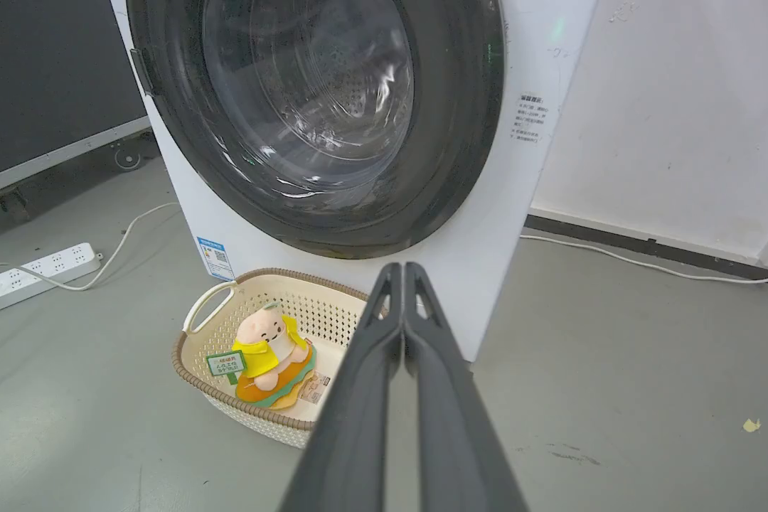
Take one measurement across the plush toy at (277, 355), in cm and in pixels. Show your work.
Physical size: about 12.1 cm
Endpoints: (243, 358), (315, 352)
Apparent size = sqrt((315 - 243)^2 + (358 - 352)^2) = 72 px
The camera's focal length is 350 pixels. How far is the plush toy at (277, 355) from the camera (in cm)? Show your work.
Distance = focal length * physical size / apparent size = 350 * 12.1 / 72 = 58.8 cm
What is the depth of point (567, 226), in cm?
97.9
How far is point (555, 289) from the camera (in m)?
0.846
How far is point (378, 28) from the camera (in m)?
0.402
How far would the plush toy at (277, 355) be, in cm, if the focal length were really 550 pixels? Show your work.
Distance = focal length * physical size / apparent size = 550 * 12.1 / 72 = 92.4 cm
